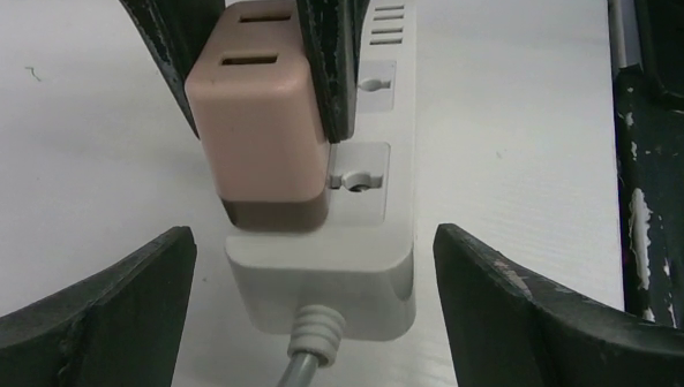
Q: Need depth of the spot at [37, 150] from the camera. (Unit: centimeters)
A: 24.1 cm.
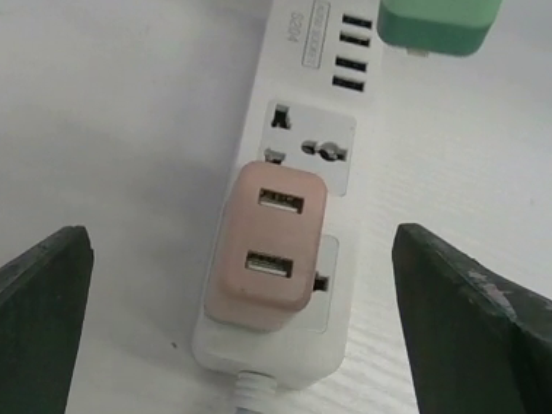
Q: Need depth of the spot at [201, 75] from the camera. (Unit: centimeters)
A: 27.0 cm.
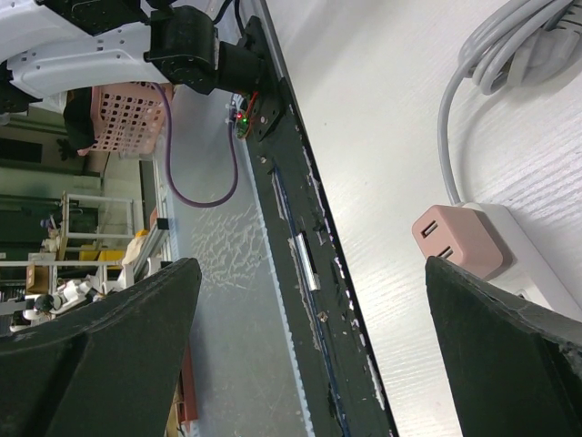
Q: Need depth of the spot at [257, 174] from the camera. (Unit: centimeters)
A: 55.5 cm.
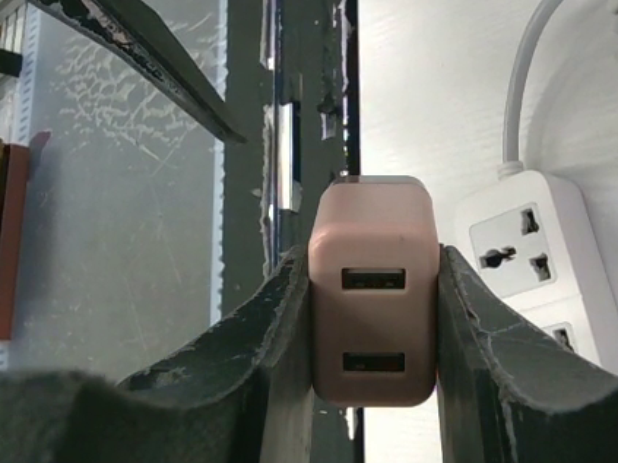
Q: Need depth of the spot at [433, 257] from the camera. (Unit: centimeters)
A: 12.1 cm.
